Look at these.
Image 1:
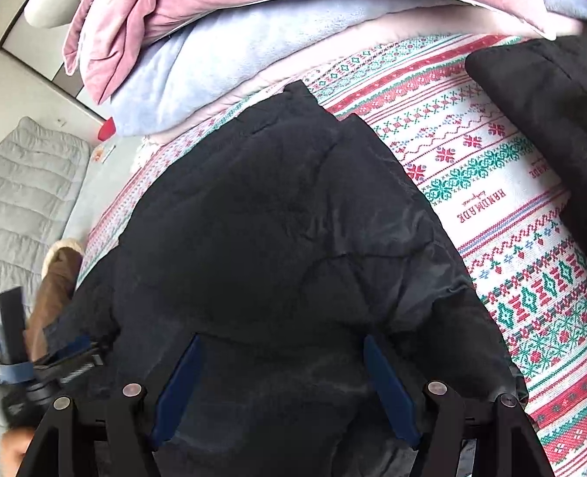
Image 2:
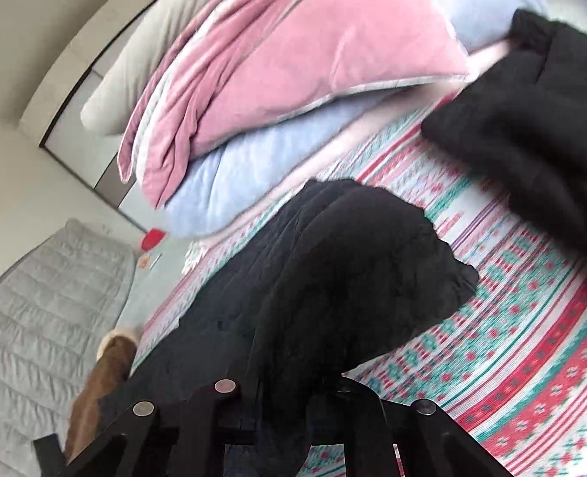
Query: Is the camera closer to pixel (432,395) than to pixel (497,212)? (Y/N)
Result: Y
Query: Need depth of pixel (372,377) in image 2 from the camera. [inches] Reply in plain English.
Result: Approximately 7.3 inches.
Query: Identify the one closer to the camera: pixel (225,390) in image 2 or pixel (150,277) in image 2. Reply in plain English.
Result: Pixel (225,390) in image 2 is closest.
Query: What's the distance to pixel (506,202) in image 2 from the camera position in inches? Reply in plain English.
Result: Somewhere near 7.5 inches.
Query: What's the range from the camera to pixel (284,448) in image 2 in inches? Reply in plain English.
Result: That's 3.4 inches.
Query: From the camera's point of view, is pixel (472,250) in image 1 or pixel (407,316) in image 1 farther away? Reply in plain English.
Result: The more distant is pixel (472,250) in image 1.
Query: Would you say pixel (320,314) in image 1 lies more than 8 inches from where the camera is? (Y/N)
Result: N
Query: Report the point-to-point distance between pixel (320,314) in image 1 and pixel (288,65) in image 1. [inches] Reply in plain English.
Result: 13.3 inches or so.
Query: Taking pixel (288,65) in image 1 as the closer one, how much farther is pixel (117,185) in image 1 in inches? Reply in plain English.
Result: Pixel (117,185) in image 1 sits 11.4 inches further back.
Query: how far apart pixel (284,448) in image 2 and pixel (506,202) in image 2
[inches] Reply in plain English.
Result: Just about 10.1 inches.
